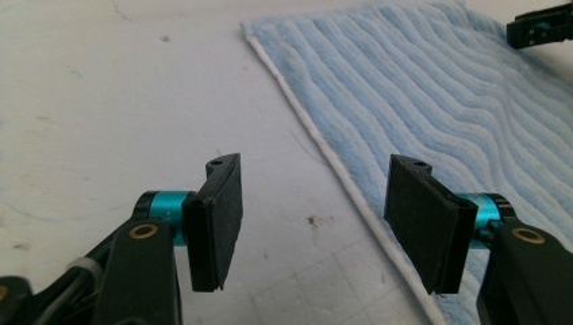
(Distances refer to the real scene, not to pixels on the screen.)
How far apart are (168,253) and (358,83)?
181 mm

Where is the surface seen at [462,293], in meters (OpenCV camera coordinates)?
(0.075, 0.056, 0.124)

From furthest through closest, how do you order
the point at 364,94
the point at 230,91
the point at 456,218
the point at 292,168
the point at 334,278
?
the point at 364,94
the point at 230,91
the point at 292,168
the point at 334,278
the point at 456,218

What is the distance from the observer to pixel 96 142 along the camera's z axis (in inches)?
5.60

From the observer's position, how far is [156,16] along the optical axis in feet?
0.69

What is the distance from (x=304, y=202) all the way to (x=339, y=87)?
9.5 cm

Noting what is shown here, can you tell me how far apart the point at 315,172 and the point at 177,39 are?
13.4 cm

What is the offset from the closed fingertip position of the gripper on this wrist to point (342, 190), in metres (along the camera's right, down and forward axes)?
(0.019, 0.007, 0.038)

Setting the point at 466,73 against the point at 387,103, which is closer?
the point at 387,103

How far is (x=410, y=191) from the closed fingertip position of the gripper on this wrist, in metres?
0.04

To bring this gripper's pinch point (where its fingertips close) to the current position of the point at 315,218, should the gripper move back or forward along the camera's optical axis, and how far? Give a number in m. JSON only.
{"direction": "forward", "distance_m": 0.026}

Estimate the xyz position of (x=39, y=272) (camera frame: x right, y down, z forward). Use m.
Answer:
(-0.090, 0.040, 0.107)

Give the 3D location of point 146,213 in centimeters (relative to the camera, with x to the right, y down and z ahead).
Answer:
(-3.6, 1.3, 7.6)

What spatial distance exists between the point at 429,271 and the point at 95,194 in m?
0.13

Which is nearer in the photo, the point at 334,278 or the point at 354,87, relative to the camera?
the point at 334,278

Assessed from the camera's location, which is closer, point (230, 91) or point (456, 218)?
point (456, 218)

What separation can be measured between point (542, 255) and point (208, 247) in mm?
73

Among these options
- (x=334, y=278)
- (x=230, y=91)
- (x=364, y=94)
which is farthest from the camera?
(x=364, y=94)

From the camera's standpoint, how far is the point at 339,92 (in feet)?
0.64

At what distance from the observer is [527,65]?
0.27 m

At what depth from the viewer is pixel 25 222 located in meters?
0.12

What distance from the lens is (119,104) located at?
15.8 centimetres

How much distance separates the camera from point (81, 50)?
6.98 inches

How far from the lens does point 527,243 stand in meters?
0.06

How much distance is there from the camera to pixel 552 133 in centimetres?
21.3

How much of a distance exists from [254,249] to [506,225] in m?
0.09

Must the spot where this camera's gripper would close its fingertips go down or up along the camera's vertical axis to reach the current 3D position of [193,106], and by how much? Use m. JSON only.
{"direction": "up", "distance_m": 0.039}
